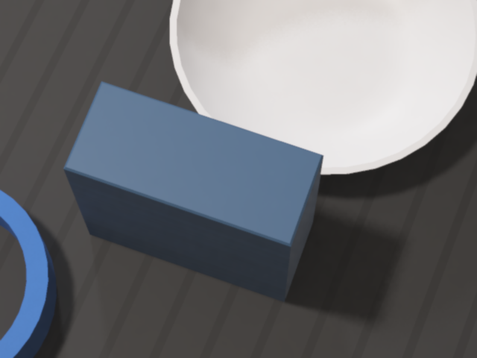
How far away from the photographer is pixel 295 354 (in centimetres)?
51.6

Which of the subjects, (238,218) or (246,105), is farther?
(246,105)

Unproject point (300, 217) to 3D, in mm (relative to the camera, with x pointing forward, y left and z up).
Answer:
(449, -23, -14)

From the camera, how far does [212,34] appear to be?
0.56 meters

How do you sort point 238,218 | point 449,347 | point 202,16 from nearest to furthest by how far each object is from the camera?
point 238,218 → point 449,347 → point 202,16

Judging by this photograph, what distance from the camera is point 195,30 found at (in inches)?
21.61

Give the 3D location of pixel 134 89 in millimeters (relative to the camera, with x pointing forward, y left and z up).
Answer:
(558, 47, 41)

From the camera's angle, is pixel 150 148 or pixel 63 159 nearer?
pixel 150 148

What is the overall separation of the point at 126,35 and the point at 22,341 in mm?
155

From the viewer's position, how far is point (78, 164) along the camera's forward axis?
1.498ft

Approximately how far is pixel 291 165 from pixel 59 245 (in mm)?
129

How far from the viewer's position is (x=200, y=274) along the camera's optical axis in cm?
52.8

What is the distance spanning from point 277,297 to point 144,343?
59 millimetres

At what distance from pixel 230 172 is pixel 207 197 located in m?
0.01

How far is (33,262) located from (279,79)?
5.49 inches

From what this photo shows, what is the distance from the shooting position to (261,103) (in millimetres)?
550

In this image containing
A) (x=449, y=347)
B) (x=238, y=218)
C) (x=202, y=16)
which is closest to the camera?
(x=238, y=218)

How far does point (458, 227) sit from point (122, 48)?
6.81 inches

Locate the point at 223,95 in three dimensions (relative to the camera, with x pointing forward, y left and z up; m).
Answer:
(0.543, 0.007, 0.037)

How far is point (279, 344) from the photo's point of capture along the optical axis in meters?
0.52

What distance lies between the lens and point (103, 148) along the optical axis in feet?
1.50

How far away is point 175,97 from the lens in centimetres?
55.7
